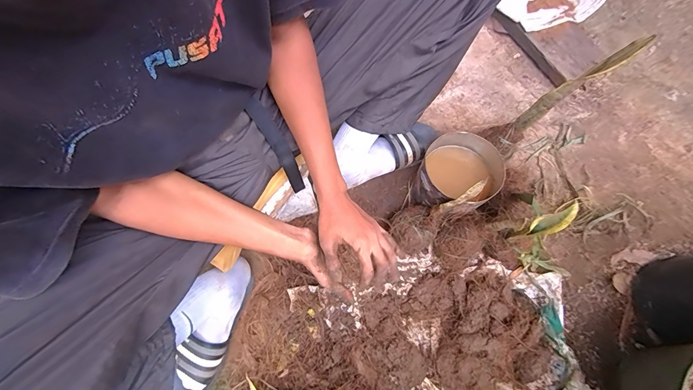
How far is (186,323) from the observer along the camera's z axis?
0.496m

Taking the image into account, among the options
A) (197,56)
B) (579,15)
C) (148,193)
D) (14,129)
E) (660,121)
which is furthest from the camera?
(579,15)

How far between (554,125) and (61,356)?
99.4 cm

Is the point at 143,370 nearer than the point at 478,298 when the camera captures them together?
Yes

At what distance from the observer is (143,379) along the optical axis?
16.16 inches

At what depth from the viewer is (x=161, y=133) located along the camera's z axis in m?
0.309

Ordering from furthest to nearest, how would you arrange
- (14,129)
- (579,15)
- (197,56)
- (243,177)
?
(579,15), (243,177), (197,56), (14,129)

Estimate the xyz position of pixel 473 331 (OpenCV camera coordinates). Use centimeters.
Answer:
(23.5, 25.3, 58.7)

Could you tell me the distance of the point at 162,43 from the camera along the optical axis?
10.40 inches

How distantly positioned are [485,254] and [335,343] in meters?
0.370

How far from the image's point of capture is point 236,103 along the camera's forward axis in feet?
1.243

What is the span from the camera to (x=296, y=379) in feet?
1.974

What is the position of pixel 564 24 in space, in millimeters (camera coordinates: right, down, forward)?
(568, -445, 828)

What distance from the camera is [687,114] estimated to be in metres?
0.736

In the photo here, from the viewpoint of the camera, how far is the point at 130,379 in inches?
15.15

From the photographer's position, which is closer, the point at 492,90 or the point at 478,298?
the point at 478,298

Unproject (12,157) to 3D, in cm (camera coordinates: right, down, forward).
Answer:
(-22.4, -2.6, 21.1)

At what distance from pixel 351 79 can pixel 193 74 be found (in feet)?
0.842

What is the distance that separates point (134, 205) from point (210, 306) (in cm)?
25.6

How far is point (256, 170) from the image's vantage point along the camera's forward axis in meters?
0.479

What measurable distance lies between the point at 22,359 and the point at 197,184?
0.236 metres

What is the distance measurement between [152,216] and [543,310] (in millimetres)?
715

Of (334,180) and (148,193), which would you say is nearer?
(148,193)
